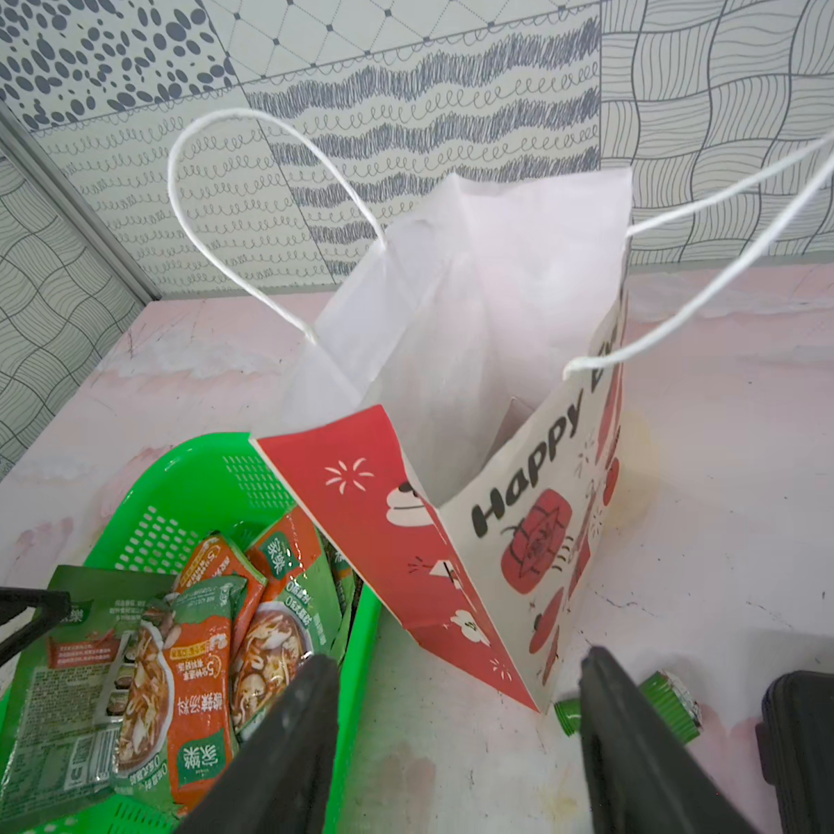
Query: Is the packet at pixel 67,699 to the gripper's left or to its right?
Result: left
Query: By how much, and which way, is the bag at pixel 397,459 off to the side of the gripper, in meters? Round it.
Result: left by 0.03 meters
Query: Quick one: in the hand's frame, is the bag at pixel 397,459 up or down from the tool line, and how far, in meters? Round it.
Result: down by 0.02 meters
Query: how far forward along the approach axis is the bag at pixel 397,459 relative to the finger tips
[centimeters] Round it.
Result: roughly 11 centimeters
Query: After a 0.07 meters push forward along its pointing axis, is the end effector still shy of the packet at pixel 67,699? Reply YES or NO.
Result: YES
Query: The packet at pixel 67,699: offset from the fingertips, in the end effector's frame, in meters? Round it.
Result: left by 0.29 meters; down by 0.25 meters; forward by 0.15 meters
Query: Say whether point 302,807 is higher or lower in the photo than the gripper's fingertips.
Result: lower
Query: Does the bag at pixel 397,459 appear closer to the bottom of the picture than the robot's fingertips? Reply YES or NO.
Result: NO
